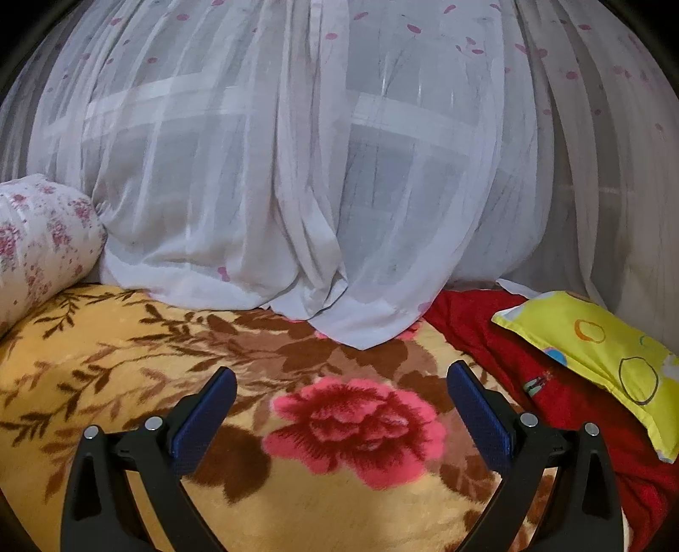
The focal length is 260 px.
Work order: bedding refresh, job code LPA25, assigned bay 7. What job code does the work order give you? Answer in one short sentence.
The job code is LPA25.
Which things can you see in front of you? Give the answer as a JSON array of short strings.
["white sheer curtains", "floral blanket", "white floral pillow", "red cloth", "yellow pillow", "gripper fingers"]
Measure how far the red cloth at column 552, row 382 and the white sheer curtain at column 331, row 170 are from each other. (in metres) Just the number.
0.49
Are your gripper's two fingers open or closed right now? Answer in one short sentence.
My gripper's fingers are open, with a wide gap between them.
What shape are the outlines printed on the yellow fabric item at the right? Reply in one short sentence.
They are round, like circles or rings.
